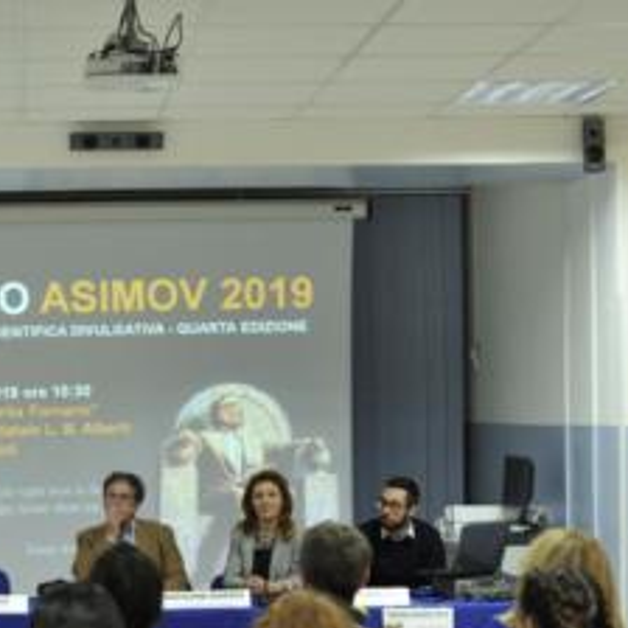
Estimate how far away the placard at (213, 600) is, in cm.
828.3
